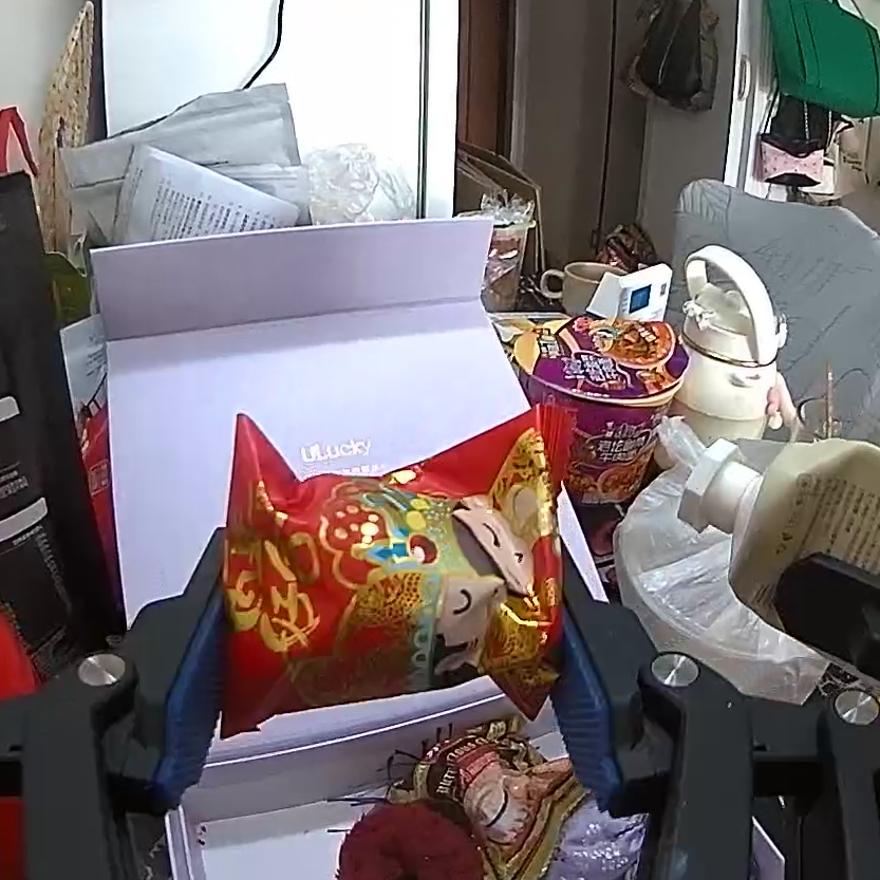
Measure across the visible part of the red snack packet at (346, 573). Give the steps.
True size ≈ 5.1 cm
Edges: (223, 575), (561, 570)
Apparent size = sqrt((561 - 223)^2 + (575 - 570)^2) = 338 px
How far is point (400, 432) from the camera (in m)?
0.328
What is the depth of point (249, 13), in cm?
76.5
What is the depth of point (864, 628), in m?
0.088
